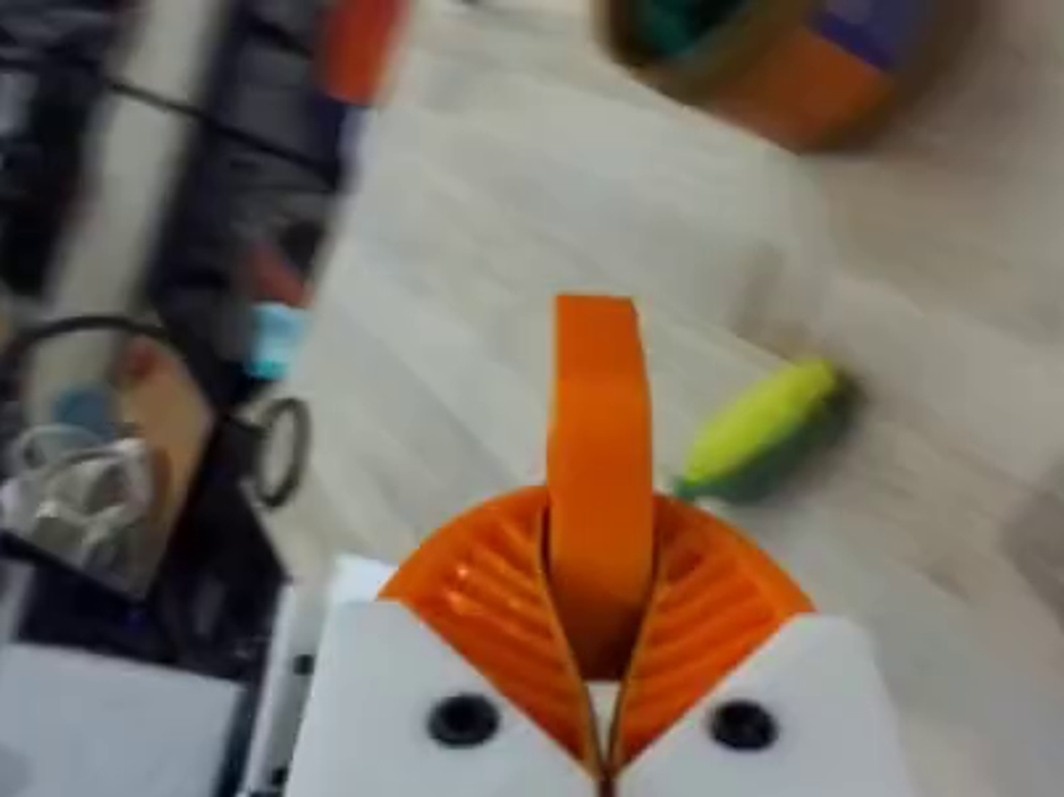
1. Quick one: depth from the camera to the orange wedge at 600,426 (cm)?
15.3cm
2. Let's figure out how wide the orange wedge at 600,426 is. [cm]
1.7cm
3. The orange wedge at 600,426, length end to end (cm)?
6.9cm
